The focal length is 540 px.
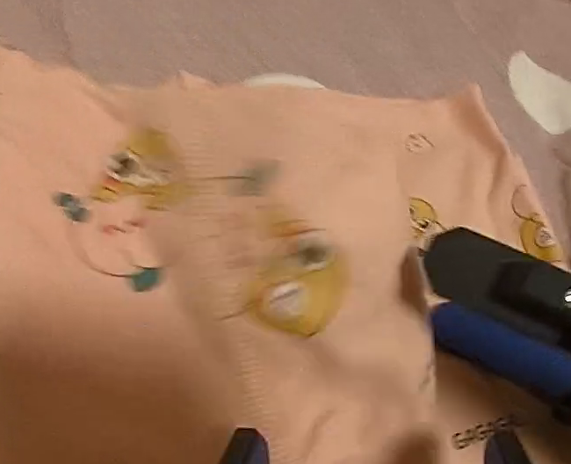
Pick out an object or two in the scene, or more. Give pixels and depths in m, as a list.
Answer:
- peach garment (207, 296): 0.167 m

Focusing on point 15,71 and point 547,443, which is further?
point 15,71

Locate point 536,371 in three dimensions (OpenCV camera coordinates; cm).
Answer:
(8.2, 4.5, 15.9)

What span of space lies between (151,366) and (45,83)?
0.13 m

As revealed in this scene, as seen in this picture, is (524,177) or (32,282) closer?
(32,282)

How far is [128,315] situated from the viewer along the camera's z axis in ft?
0.53

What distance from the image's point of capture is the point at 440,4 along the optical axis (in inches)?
12.73

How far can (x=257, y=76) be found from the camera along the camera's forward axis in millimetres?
239

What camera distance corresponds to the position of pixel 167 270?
0.17m

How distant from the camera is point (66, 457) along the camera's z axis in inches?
5.27

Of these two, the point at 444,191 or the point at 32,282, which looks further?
the point at 444,191

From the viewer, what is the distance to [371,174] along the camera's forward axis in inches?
8.32

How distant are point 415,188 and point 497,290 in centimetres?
9.4

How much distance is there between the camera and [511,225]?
0.21 metres

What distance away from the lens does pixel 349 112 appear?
0.23 meters

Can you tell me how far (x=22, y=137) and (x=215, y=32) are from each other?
0.351ft

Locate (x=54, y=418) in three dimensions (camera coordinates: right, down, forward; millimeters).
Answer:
(-68, 50, 138)

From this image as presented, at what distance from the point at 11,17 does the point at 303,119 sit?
0.482 ft
